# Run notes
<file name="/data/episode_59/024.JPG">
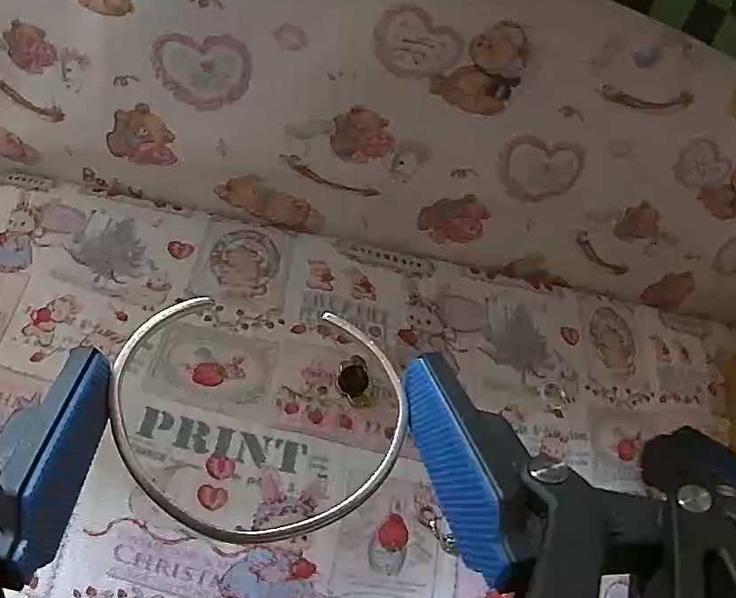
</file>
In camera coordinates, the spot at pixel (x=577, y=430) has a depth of 0.212 meters.
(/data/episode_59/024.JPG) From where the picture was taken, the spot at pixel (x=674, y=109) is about 0.174 meters away.
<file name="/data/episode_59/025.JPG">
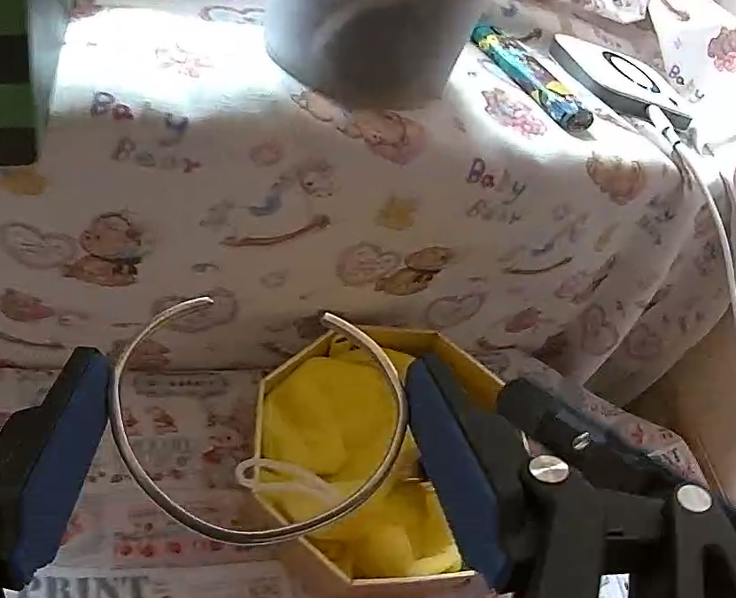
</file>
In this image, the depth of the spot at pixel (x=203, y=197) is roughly 0.173 meters.
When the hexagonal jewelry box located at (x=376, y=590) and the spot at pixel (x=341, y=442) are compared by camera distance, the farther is the spot at pixel (x=341, y=442).
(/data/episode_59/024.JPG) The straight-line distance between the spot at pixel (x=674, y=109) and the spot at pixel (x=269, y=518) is 0.200 meters.
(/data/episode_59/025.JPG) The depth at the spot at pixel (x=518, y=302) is 0.298 meters.
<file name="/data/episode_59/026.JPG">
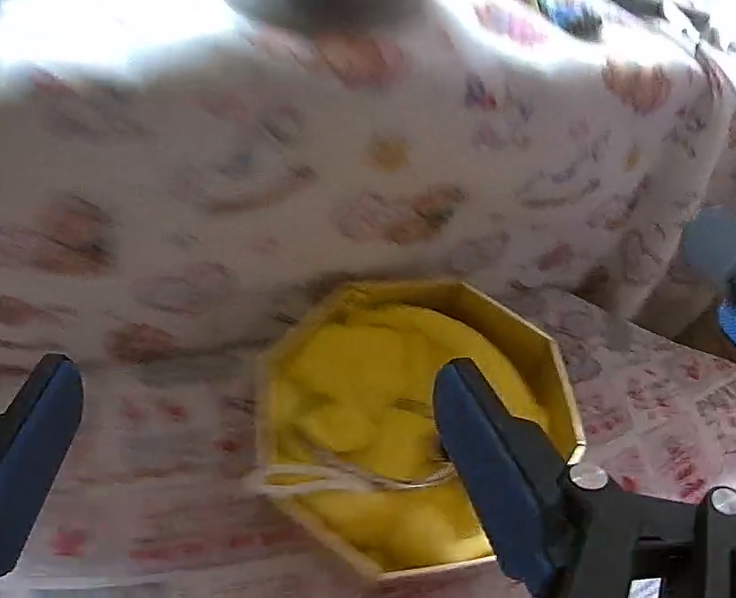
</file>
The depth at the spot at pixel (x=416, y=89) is 0.157 meters.
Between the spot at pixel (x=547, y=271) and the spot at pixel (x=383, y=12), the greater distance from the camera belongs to the spot at pixel (x=547, y=271).
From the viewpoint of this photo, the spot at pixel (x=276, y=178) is 0.171 meters away.
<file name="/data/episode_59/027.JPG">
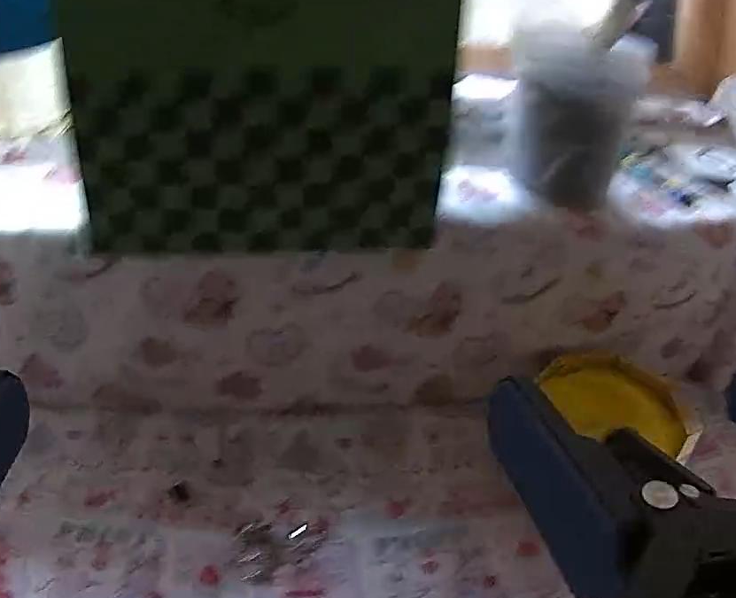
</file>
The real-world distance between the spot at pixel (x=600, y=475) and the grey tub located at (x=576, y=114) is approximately 0.265 meters.
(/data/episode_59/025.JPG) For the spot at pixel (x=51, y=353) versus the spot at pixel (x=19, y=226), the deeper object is the spot at pixel (x=51, y=353).
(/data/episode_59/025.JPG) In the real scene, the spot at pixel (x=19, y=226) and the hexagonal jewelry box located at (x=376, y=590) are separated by 0.188 meters, point to point.
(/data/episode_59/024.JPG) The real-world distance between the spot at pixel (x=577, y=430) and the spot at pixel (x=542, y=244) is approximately 0.083 meters.
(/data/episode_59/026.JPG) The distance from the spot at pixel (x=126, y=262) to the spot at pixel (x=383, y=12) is 0.122 meters.
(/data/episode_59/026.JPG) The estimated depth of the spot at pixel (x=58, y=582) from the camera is 0.165 meters.
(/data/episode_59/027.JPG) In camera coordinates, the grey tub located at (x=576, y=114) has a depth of 0.294 meters.
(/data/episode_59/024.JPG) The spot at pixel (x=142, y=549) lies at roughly 0.141 meters from the camera.
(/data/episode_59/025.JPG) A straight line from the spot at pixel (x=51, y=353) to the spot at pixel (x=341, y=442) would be 0.139 meters long.
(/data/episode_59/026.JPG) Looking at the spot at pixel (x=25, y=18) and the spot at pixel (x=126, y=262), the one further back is the spot at pixel (x=126, y=262).
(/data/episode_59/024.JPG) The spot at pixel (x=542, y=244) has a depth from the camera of 0.237 meters.
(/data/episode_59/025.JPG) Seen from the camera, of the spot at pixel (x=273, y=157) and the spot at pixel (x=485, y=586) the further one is the spot at pixel (x=485, y=586).
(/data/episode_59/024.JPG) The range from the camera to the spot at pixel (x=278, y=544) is 0.155 meters.
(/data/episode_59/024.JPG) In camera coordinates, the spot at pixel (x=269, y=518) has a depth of 0.158 meters.
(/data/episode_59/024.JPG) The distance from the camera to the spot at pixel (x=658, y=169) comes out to 0.198 meters.
